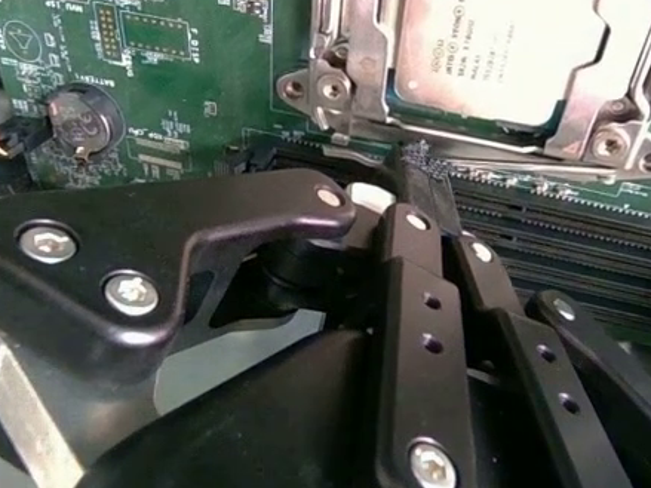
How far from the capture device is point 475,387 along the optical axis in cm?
9.1

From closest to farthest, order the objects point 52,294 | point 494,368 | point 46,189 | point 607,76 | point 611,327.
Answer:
point 52,294 → point 494,368 → point 607,76 → point 611,327 → point 46,189

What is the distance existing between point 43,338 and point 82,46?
4.98 inches

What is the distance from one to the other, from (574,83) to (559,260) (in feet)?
0.180

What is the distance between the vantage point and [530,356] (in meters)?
0.091

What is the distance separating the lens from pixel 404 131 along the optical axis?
15.1 centimetres

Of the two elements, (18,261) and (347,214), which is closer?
(18,261)

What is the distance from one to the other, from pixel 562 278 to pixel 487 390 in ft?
0.287

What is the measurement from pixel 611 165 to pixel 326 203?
7.6 centimetres

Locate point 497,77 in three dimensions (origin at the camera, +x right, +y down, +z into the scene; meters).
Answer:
(0.040, -0.038, 0.131)

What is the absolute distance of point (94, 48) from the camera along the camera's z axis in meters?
0.170

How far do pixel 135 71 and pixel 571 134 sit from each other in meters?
0.121

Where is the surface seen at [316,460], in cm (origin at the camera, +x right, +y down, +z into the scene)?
(-0.1, 2.4, 6.8)

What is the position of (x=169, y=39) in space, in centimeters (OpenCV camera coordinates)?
(-4.2, -5.6, 16.1)

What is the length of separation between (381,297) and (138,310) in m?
0.038

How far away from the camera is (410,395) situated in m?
0.073

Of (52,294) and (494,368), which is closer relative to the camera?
(52,294)

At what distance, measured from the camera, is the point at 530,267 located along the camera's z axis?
16.6 cm

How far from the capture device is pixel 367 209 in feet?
0.403

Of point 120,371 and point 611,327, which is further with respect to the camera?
point 611,327

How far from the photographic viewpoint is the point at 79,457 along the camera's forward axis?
0.213 feet

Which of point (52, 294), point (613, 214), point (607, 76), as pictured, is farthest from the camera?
point (613, 214)

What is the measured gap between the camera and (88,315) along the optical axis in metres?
0.069
